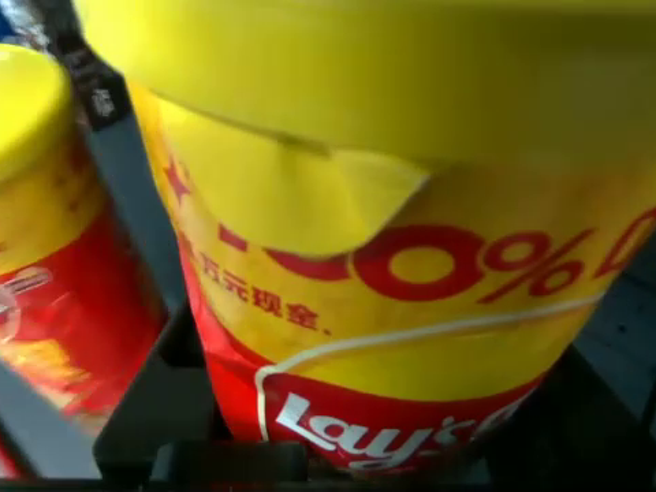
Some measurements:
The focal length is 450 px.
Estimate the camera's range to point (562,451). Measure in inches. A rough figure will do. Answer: 3
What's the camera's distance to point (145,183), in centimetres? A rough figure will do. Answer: 38
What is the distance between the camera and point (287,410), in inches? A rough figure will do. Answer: 3
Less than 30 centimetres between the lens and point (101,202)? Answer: yes
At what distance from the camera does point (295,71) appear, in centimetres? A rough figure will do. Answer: 4
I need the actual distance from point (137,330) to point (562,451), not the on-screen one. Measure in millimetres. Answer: 153
